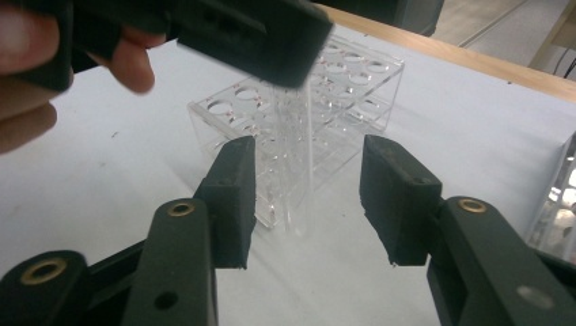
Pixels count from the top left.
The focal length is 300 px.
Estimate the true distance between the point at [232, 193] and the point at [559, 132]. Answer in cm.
34.9 cm.
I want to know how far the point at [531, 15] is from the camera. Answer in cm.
232.7 cm.
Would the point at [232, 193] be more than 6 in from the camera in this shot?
Nope.
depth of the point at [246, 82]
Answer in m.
0.225 m.
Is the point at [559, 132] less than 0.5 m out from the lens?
Yep.
